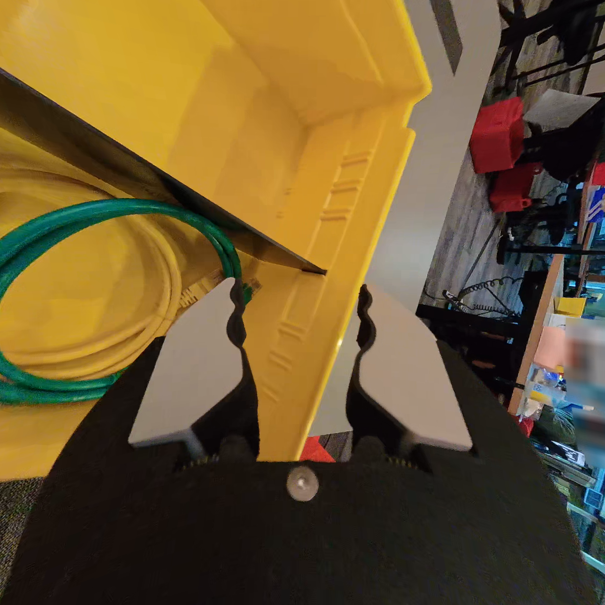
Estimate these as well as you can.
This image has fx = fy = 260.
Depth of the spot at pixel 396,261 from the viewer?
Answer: Roughly 39.6 cm.
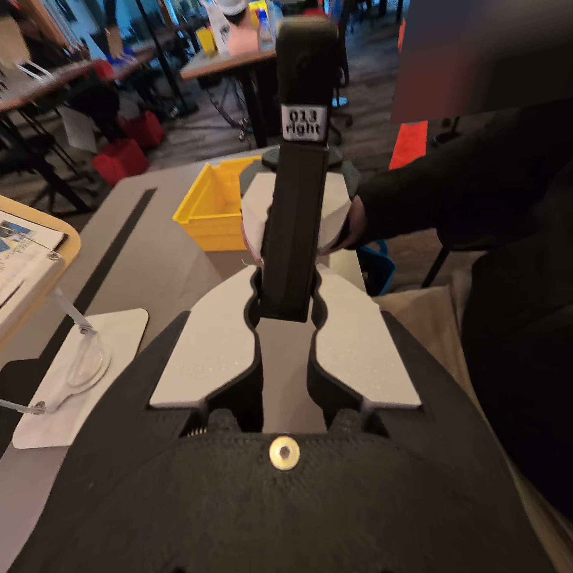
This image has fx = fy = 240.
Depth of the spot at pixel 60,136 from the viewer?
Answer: Roughly 420.4 cm.
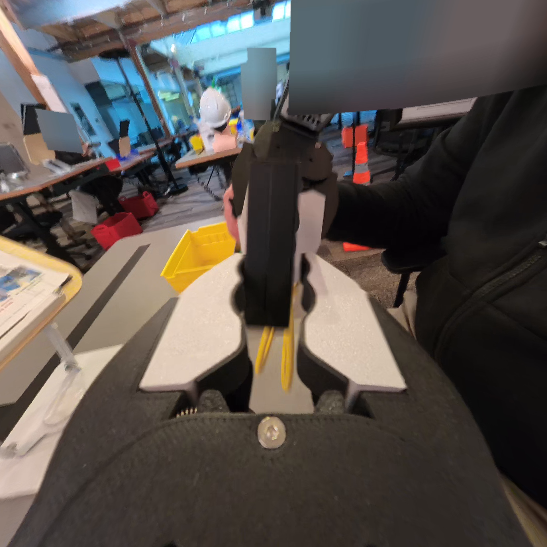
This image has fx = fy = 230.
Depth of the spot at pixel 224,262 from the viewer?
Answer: Roughly 11.4 cm.
